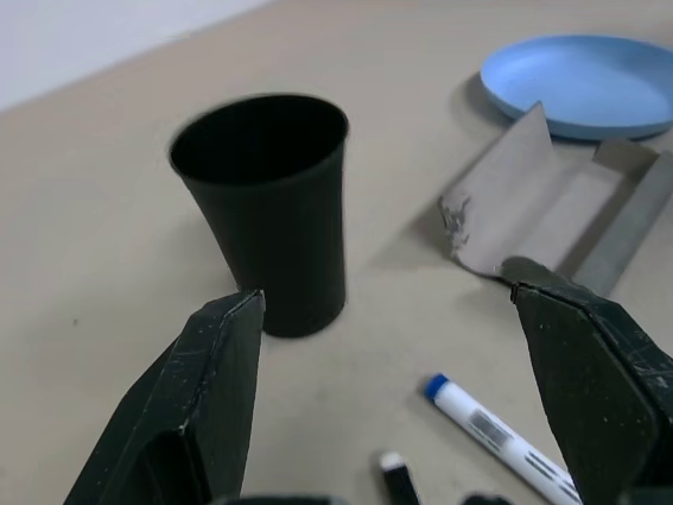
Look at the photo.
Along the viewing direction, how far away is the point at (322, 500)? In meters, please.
About 0.054 m
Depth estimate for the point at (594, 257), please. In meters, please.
About 0.241 m
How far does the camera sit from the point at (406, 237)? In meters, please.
About 0.296 m
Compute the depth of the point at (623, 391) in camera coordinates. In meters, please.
About 0.067 m
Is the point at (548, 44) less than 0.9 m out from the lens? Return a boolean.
True
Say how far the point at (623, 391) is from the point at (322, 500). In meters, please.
About 0.046 m
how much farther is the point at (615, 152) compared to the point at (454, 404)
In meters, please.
About 0.107 m
